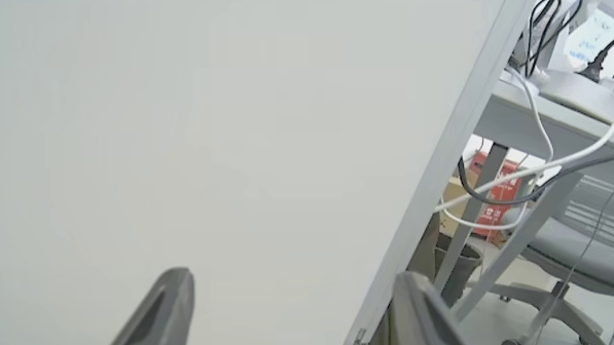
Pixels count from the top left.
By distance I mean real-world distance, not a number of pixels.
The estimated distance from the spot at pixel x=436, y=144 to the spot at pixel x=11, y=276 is 448 mm.
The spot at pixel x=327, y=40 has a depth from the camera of 481 mm.
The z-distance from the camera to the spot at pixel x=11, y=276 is 468 mm.
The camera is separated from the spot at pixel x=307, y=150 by 503 mm.
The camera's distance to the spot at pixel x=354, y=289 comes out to 561 mm.
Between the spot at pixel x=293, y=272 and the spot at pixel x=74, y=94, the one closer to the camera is the spot at pixel x=74, y=94.
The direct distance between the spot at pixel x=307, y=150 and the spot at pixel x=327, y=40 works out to 102 mm.
